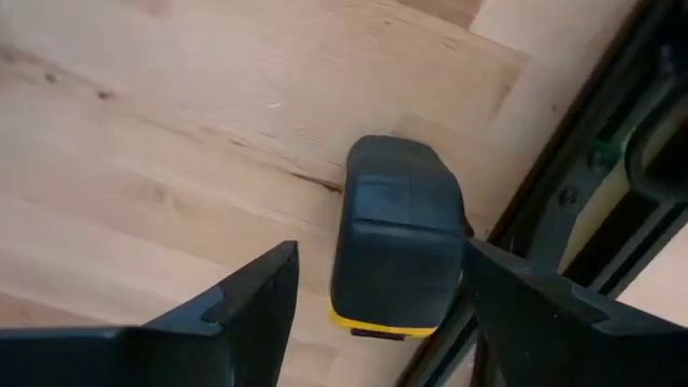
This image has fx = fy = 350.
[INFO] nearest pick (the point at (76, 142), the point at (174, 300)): point at (76, 142)
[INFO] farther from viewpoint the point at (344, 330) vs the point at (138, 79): point at (344, 330)
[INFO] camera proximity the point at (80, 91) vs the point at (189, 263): point at (80, 91)
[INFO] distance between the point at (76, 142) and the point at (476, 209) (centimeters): 23
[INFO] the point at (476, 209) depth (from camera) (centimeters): 20
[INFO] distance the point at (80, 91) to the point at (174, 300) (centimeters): 14
